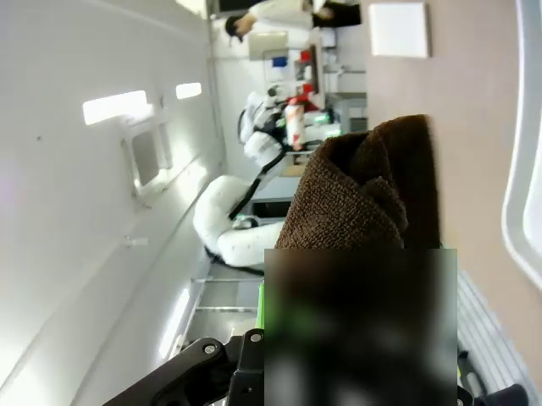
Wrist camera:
Is the point at 102,321 further back in the scene than the point at 492,238? Reply YES or NO.
Answer: YES
Is the point at 257,367 further back in the scene than the point at 102,125? Reply YES or NO.
Answer: NO
Is the point at 212,63 further back in the scene than the point at 185,150? Reply YES or NO.
Answer: YES
